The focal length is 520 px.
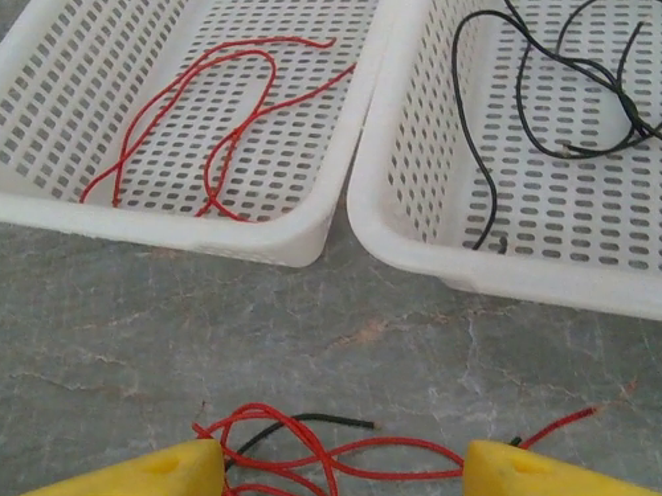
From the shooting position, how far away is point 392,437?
282mm

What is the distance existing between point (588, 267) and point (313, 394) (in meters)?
0.172

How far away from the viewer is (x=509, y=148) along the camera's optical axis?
0.349 meters

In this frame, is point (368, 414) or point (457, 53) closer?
point (368, 414)

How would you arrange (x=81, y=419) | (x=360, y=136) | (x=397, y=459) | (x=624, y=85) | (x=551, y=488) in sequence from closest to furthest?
(x=551, y=488) < (x=360, y=136) < (x=397, y=459) < (x=81, y=419) < (x=624, y=85)

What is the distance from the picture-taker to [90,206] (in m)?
0.270

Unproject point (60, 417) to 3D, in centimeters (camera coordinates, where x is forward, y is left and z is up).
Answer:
(33.3, 17.5, -11.0)

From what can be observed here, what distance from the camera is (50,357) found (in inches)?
14.03

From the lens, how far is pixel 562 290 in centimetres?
19.6

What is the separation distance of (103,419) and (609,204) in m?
0.343

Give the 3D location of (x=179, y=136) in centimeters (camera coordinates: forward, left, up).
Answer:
(42.5, 12.2, 9.0)

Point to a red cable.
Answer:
(163,111)

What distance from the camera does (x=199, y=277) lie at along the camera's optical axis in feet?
1.185

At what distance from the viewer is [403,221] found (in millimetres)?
265

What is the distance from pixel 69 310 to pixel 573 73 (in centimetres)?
39.8

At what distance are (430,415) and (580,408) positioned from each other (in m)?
0.079

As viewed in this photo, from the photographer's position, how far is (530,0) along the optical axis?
413mm

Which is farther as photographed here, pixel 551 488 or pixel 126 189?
pixel 126 189
